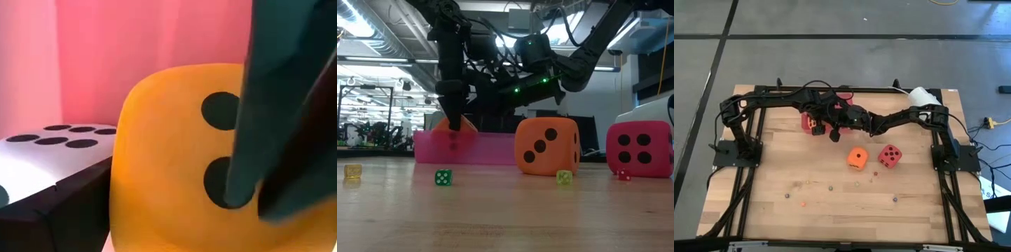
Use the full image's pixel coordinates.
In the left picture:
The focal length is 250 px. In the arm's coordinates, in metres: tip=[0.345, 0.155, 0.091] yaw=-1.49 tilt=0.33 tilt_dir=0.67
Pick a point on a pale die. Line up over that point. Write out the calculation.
Pale die: pixel (45, 155)
Going straight down, the gripper lands at: (215, 165)
Gap right in the picture ~ -0.089 m
Gap up in the picture ~ 0.001 m
Picture right, in the arm's axes = (cos(yaw), sin(yaw)) = (cos(-1.49), sin(-1.49)) = (0.081, -0.997)
Picture up, in the arm's axes = (-sin(yaw), cos(yaw)) = (0.997, 0.081)
Move = gap right * picture right + gap up * picture up = -0.089 * (0.081, -0.997) + 0.001 * (0.997, 0.081) = (-0.006, 0.089) m
New position = tip + move = (0.345, 0.155) + (-0.006, 0.089) = (0.339, 0.244) m
Length of the move = sqrt((-0.006)**2 + 0.089**2) = 0.089 m
Lined up before moving (within 0.02 m)? 0.089 >= 0.02, so no
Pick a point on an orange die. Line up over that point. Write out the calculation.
Orange die: pixel (174, 173)
Going straight down, the gripper lands at: (215, 165)
Gap right in the picture ~ -0.010 m
Gap up in the picture ~ 0.005 m (measured in the arm's xy plane; from this camera angle, the point appears below the landing spot)
Picture right, in the arm's axes = (cos(yaw), sin(yaw)) = (cos(-1.49), sin(-1.49)) = (0.081, -0.997)
Picture up, in the arm's axes = (-sin(yaw), cos(yaw)) = (0.997, 0.081)
Move = gap right * picture right + gap up * picture up = -0.010 * (0.081, -0.997) + 0.005 * (0.997, 0.081) = (0.004, 0.010) m
New position = tip + move = (0.345, 0.155) + (0.004, 0.010) = (0.349, 0.165) m
Length of the move = sqrt(0.004**2 + 0.010**2) = 0.011 m
Lined up before moving (within 0.02 m)? 0.011 < 0.02, so yes
